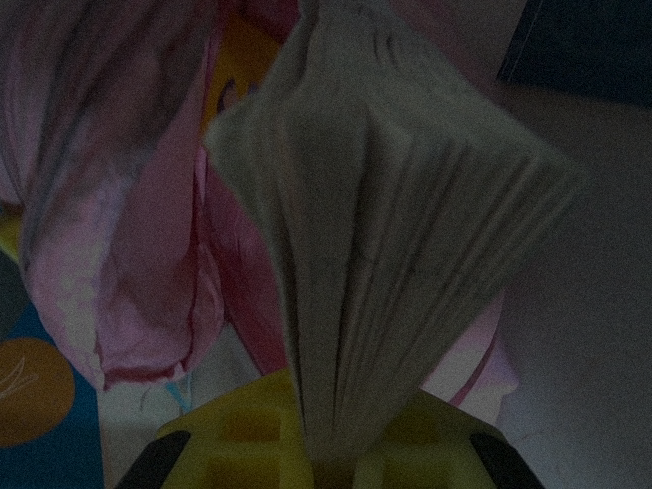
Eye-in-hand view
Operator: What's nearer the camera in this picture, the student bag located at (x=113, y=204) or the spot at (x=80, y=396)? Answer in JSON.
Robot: {"answer": "student bag located at (x=113, y=204)"}
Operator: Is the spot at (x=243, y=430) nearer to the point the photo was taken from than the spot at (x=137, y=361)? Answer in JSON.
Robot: {"answer": true}
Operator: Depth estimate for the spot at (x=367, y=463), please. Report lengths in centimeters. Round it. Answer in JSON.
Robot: {"answer_cm": 6}
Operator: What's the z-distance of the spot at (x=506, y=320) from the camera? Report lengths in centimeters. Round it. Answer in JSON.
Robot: {"answer_cm": 22}
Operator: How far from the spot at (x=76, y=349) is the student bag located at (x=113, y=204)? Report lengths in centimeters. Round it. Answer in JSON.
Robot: {"answer_cm": 8}
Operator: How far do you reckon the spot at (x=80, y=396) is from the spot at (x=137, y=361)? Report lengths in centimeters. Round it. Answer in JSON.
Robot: {"answer_cm": 56}
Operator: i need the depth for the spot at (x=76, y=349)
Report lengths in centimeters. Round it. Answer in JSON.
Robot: {"answer_cm": 19}
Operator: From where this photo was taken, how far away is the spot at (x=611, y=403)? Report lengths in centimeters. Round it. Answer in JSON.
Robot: {"answer_cm": 18}
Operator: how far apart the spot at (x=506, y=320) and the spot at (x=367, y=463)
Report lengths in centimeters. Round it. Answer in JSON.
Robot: {"answer_cm": 19}
